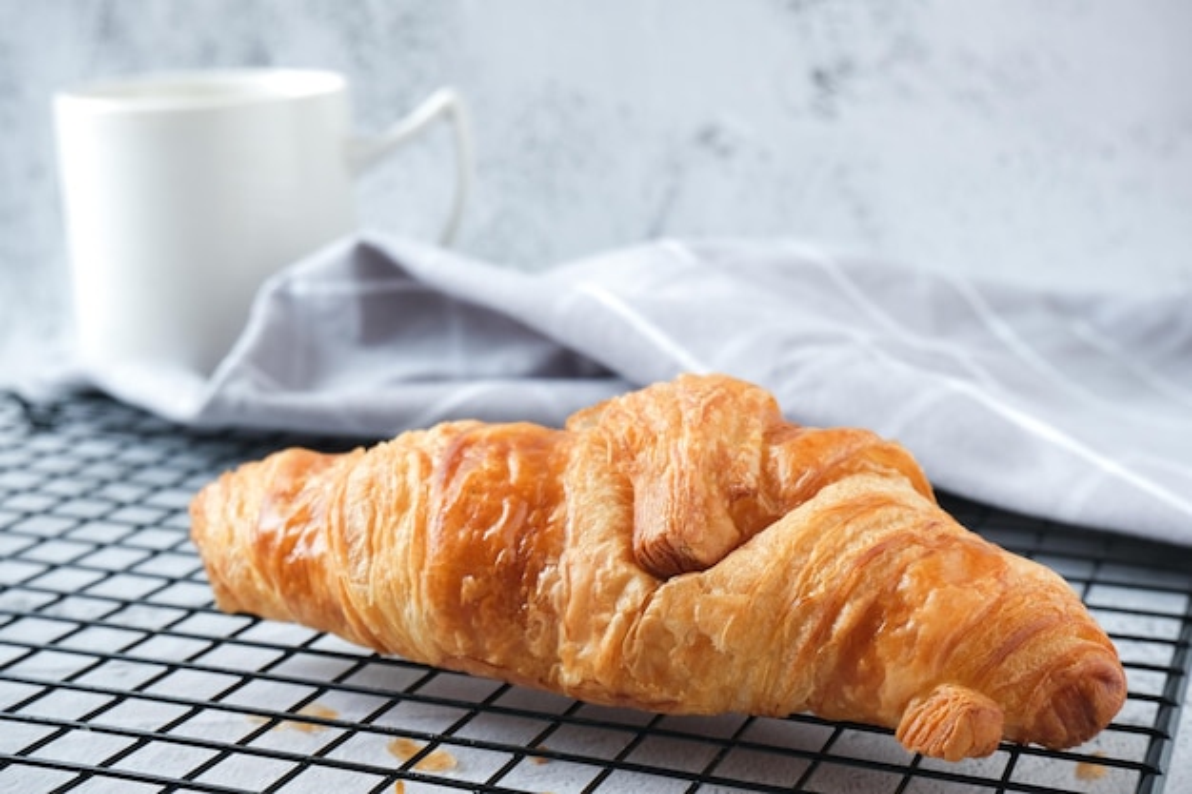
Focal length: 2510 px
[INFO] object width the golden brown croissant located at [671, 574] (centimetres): 6
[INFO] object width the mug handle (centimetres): 3
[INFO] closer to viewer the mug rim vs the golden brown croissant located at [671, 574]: golden brown croissant
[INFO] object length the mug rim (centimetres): 8
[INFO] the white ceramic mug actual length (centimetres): 11
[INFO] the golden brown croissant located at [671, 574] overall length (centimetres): 17
